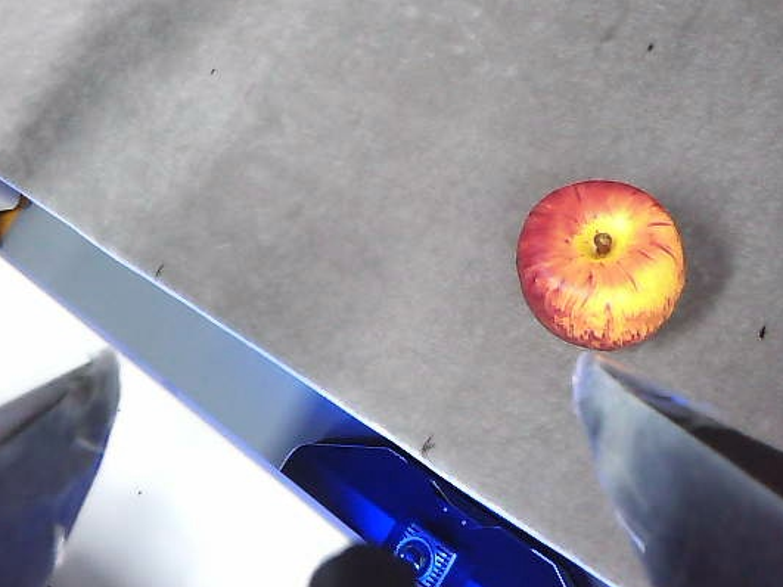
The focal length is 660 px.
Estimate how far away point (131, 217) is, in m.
0.475
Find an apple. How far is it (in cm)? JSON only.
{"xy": [602, 263], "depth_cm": 27.4}
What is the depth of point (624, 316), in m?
0.268
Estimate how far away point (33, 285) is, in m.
0.487
